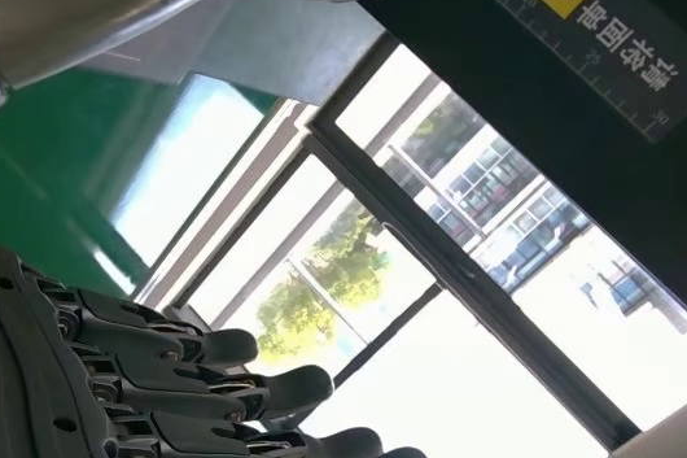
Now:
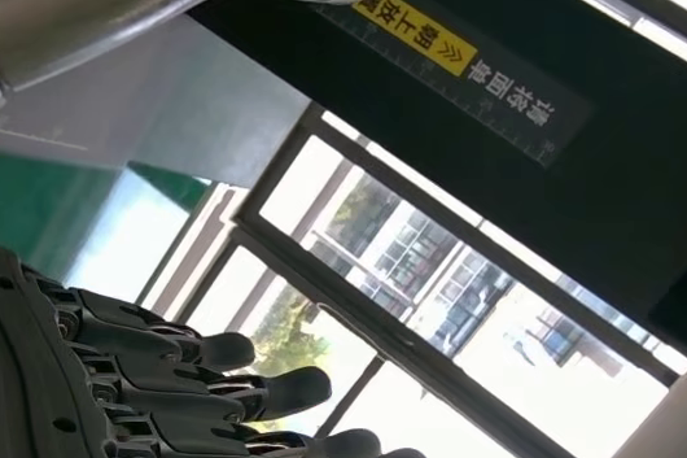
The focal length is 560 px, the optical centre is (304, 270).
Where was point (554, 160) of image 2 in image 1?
[664, 134]
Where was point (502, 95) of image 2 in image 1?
[615, 47]
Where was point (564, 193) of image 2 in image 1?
[667, 177]
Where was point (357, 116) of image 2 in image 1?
[436, 55]
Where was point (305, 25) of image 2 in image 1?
out of view
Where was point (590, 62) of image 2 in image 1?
out of view
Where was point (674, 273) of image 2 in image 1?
out of view
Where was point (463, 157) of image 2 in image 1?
[553, 118]
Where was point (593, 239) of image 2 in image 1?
out of view
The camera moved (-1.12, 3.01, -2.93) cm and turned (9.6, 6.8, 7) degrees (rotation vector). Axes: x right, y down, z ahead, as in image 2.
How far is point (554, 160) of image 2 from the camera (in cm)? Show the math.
In image 1: (664, 134)
Lens distortion: small
With the camera's turn undone = (664, 134) rotated by (-9.6, -6.8, -7) degrees = (556, 201)
Disparity in y = 201 - 160 = 41 px
Pixels from centre = 201 - 270 = -69 px
Depth = (focal length · move down - pixels from centre · move ahead) / disparity = (560 · 3.01 - (-69) · (-2.93)) / 41 = (1685.6 - 202.17) / 41 = 1483.43 / 41 = 36.2 cm
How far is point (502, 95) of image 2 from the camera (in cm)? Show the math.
In image 1: (615, 47)
Lens distortion: small
With the camera's turn undone = (615, 47) rotated by (-9.6, -6.8, -7) degrees = (499, 130)
Disparity in y = 130 - 95 = 35 px
Pixels from centre = 130 - 270 = -140 px
Depth = (focal length · move down - pixels from centre · move ahead) / disparity = (560 · 3.01 - (-140) · (-2.93)) / 35 = (1685.6 - 410.2) / 35 = 1275.4 / 35 = 36.4 cm
